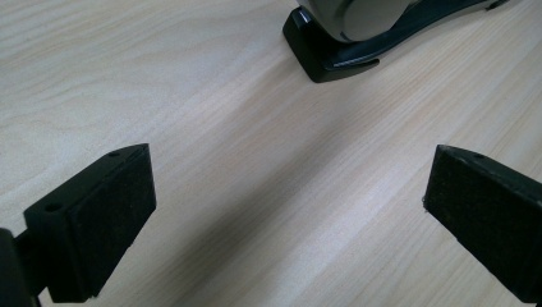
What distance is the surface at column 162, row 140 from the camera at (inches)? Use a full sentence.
Relative to the camera, the surface at column 162, row 140 sits at a depth of 5.6 inches.
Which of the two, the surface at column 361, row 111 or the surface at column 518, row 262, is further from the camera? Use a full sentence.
When the surface at column 361, row 111 and the surface at column 518, row 262 are compared by camera distance, the farther is the surface at column 361, row 111.
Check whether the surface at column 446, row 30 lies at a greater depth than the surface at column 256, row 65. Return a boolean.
True
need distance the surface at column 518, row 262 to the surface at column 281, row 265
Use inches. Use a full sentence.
The distance from the surface at column 518, row 262 to the surface at column 281, row 265 is 3.8 inches.
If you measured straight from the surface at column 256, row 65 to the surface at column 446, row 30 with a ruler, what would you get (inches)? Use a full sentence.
Measured in 3D, the distance from the surface at column 256, row 65 to the surface at column 446, row 30 is 6.3 inches.
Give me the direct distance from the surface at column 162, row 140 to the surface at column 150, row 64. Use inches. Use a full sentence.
The direct distance between the surface at column 162, row 140 and the surface at column 150, row 64 works out to 1.8 inches.
